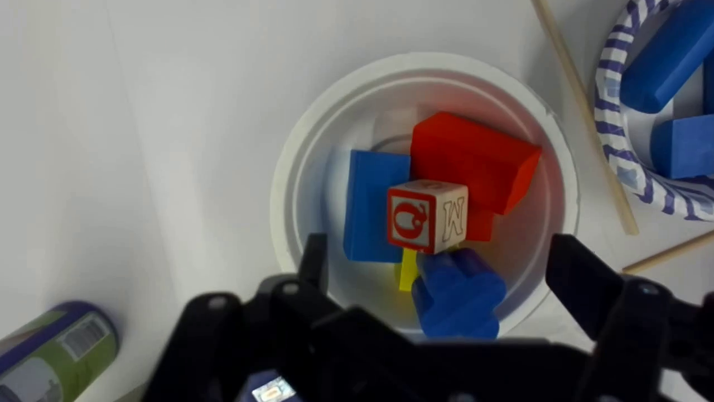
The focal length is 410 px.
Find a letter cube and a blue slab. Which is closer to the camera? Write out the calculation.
Letter cube: at (427, 202), depth ~ 20.1 cm
Blue slab: at (377, 168), depth ~ 22.9 cm
Compare the depths: 20.1 < 22.9
Answer: letter cube
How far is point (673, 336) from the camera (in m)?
0.112
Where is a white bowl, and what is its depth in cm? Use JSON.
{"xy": [363, 116], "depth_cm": 23.9}
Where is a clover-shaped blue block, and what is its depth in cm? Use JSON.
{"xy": [457, 289], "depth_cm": 19.1}
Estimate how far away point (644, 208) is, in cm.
27.9
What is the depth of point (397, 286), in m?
0.247
